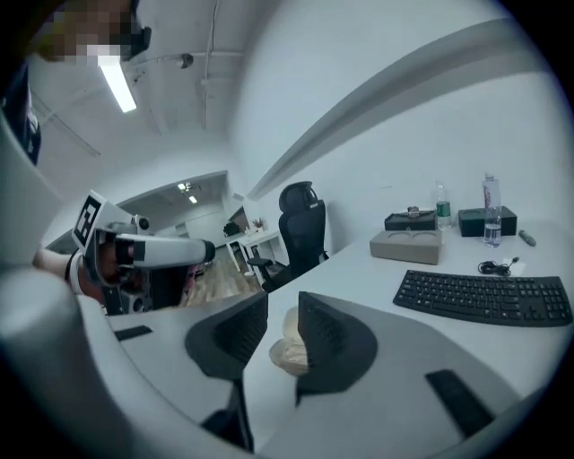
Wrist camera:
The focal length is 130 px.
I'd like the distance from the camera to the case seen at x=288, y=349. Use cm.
22.4

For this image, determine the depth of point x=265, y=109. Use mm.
1075

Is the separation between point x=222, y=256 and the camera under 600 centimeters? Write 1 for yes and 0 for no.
1

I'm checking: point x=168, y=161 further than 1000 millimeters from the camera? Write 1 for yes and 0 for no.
1

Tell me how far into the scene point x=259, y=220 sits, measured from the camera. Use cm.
243.9

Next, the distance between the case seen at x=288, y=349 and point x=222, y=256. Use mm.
4811

